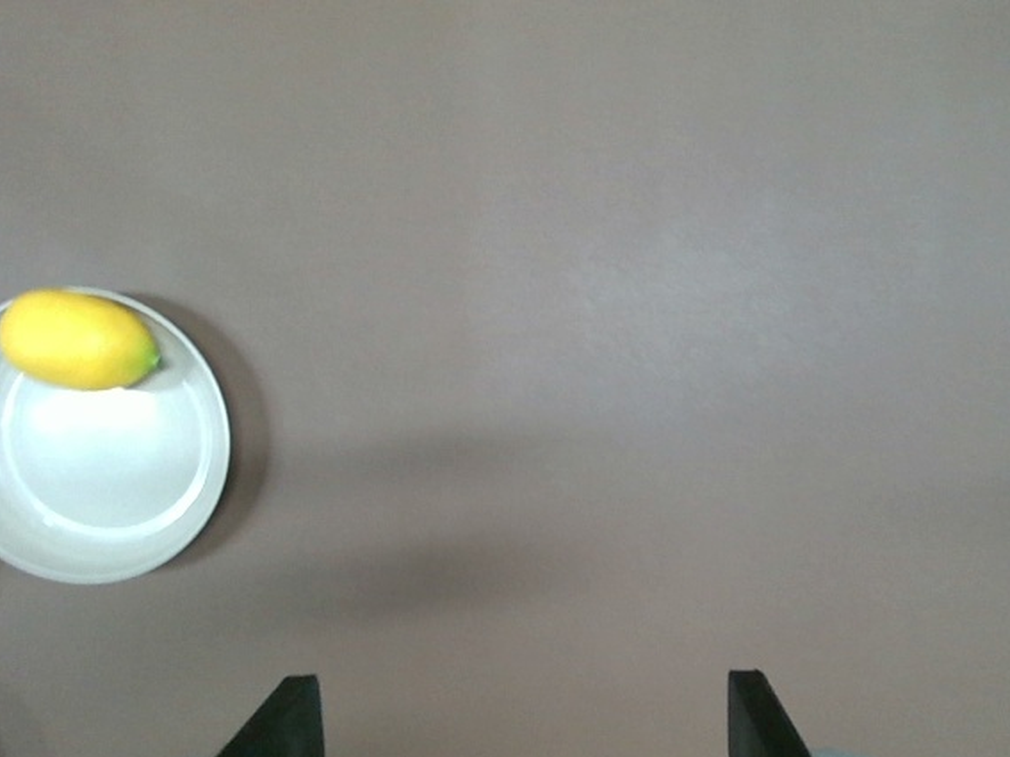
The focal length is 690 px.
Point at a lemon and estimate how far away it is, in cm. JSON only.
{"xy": [75, 339], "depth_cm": 40.9}
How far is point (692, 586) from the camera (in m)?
0.49
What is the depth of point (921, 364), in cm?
48.0
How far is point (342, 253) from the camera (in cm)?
47.0
